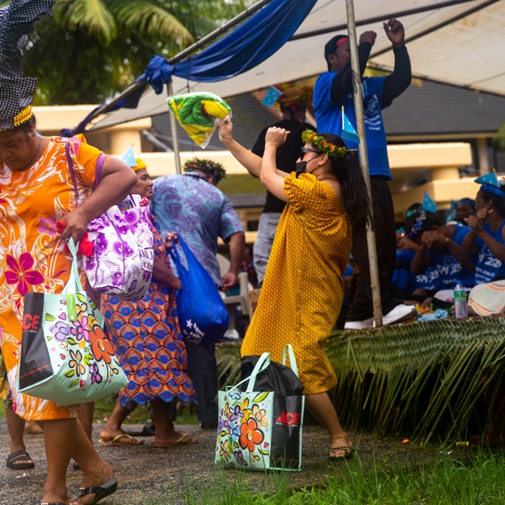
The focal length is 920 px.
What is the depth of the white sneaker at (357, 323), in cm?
619.9
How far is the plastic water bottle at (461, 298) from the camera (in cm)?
639.5
